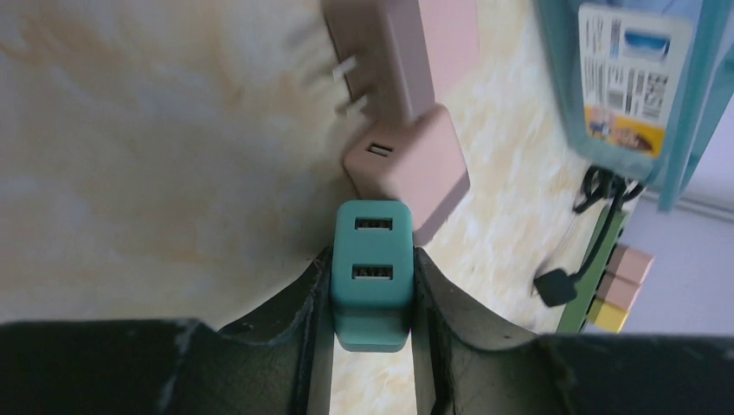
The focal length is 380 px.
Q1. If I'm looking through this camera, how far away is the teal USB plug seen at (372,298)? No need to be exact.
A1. About 0.11 m

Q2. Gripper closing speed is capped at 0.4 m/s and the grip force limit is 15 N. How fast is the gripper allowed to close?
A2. The gripper may close at up to 0.4 m/s.

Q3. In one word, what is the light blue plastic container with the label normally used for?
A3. Storage

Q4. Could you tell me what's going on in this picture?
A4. A dark two-fingered gripper is holding a teal block with two USB ports over a pale mottled surface. Pinkish plug-like blocks sit just beyond it, one with metal prongs. Off to the right are a light blue plastic container with a label, a black cable and a green strip with coloured blocks.

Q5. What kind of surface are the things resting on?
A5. They are on a pale, cream-coloured surface with a mottled tan, marble-like pattern.

